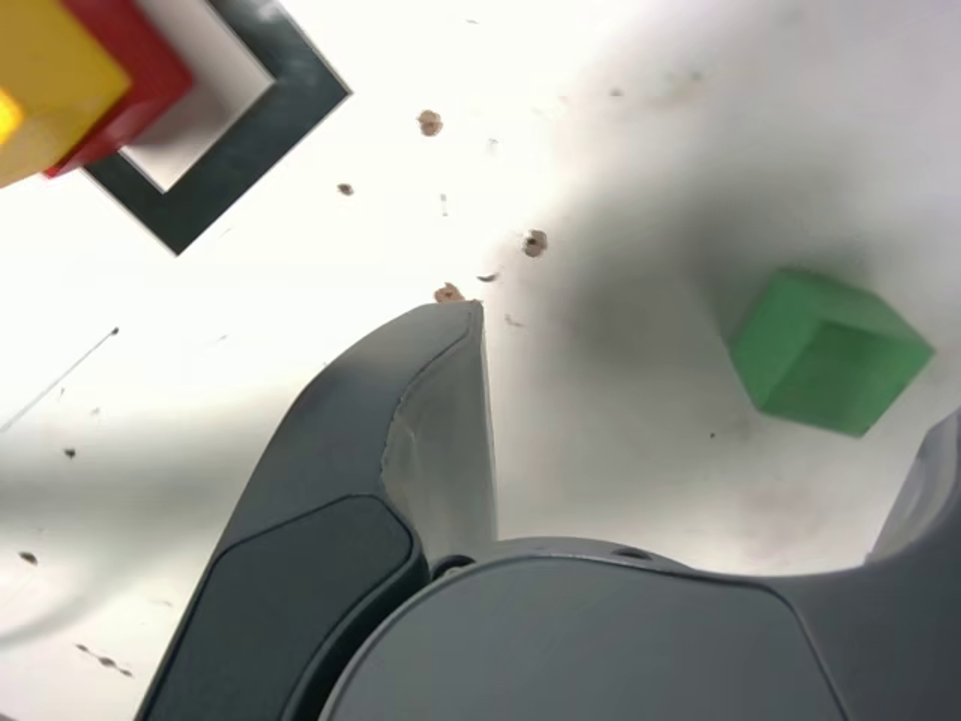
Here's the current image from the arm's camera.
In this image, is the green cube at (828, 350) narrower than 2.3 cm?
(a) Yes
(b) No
(b)
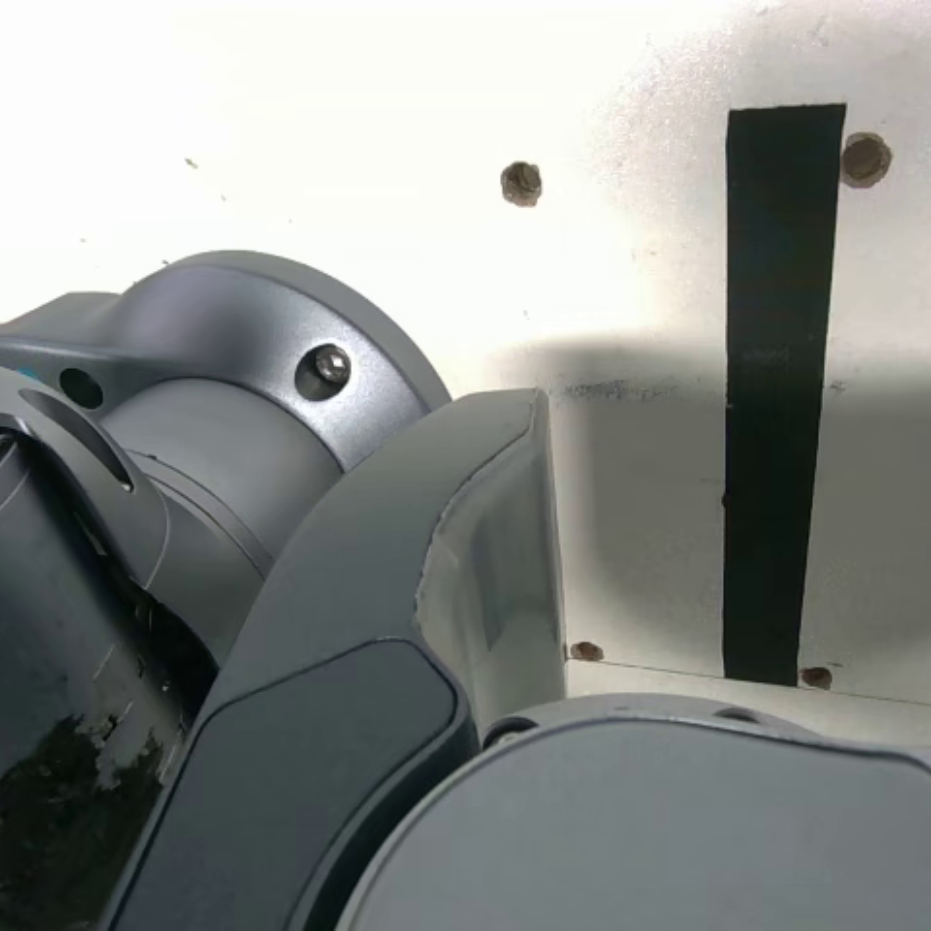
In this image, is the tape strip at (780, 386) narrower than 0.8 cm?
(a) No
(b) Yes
(a)
